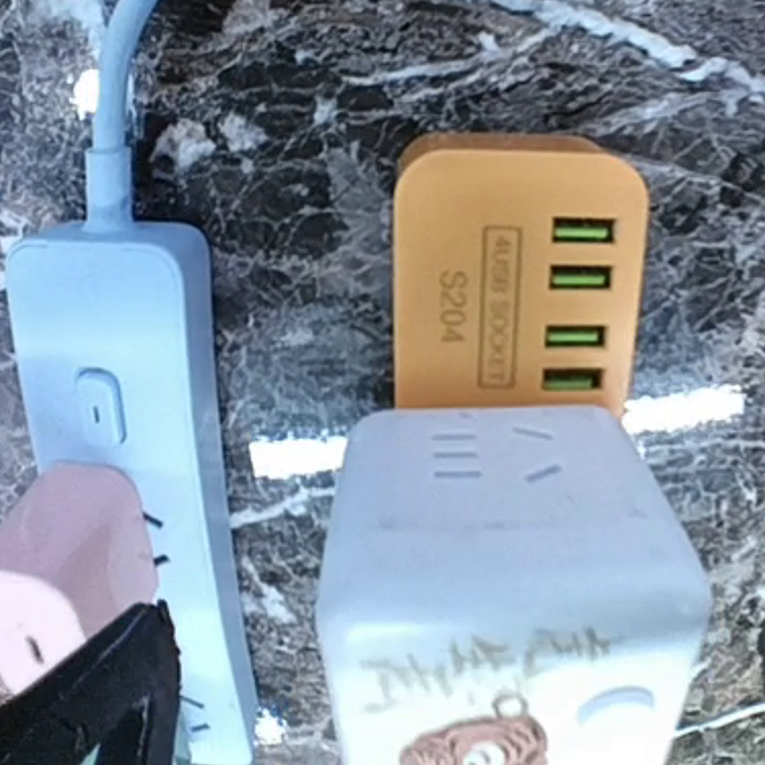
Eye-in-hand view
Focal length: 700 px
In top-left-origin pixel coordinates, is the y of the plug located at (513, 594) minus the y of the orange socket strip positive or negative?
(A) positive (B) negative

(A)

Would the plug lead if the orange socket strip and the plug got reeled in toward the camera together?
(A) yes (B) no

(A)

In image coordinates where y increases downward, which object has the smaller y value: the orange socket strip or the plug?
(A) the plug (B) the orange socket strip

(B)

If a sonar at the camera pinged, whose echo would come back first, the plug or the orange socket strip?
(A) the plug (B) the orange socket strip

(A)

